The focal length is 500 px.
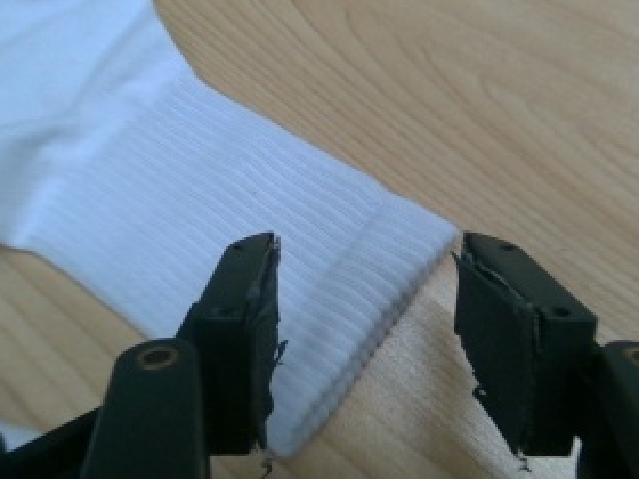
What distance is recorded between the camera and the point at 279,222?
0.471 ft

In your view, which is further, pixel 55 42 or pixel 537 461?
pixel 55 42

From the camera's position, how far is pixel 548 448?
0.07 m

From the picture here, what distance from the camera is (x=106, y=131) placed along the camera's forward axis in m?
0.16

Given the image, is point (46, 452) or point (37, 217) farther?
point (37, 217)

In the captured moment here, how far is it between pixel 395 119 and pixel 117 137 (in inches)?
3.44

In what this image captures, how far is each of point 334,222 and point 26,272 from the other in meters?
0.09

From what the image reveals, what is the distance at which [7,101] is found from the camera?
169 millimetres

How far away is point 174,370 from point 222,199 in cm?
8.8

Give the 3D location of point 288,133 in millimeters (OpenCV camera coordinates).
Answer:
(-10, -33, 155)

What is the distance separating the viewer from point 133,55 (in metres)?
0.17

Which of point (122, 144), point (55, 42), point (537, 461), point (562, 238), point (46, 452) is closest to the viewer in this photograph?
point (46, 452)

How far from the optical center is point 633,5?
6.37 inches

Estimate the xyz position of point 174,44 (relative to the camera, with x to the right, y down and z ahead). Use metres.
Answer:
(-0.051, -0.069, 0.175)

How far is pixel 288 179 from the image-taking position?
0.15 m

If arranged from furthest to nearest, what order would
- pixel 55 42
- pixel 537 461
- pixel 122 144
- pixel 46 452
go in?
pixel 55 42
pixel 122 144
pixel 537 461
pixel 46 452

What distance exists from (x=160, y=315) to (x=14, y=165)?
0.230 feet

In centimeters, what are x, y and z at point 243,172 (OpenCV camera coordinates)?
(-2.3, -2.0, 15.1)

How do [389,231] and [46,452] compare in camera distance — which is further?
[389,231]

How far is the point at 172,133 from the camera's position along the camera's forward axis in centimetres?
15.9

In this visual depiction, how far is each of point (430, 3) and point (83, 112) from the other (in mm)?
123

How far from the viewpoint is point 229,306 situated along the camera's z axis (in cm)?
7.4

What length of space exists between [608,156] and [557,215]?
0.03 m
